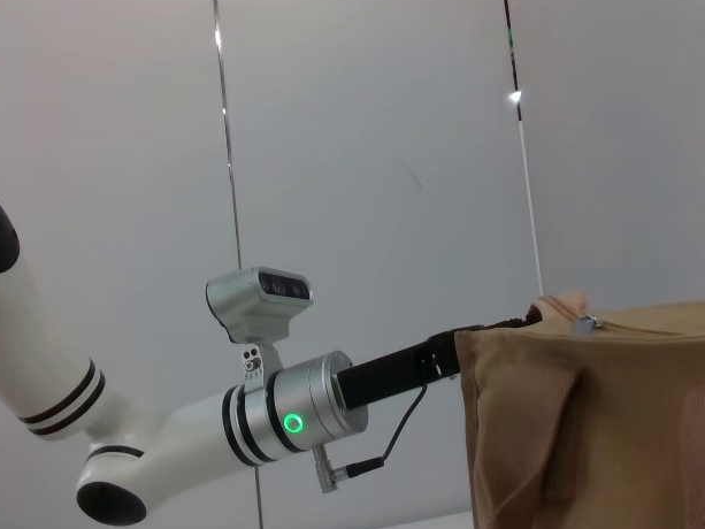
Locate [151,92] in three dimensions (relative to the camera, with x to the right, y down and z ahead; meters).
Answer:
(-0.236, -0.202, 0.829)

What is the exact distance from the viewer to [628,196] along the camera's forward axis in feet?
2.819

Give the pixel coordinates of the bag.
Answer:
(597,429)

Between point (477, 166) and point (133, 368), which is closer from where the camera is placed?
point (133, 368)

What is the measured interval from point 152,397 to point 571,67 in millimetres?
665

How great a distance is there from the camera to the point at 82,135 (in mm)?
803

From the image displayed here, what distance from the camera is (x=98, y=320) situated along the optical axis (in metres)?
0.787

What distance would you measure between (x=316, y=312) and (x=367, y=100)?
28.2 centimetres

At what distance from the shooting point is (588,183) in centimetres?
89.8

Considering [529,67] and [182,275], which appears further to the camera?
[529,67]

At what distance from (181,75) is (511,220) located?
18.13 inches

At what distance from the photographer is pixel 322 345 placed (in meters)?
0.854

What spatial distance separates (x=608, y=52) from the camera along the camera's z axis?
875 millimetres

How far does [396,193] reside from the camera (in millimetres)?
900

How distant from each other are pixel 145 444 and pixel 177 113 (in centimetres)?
47.5

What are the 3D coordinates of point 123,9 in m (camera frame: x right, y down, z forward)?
(-0.268, -0.298, 0.830)

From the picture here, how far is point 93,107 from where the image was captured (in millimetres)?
810
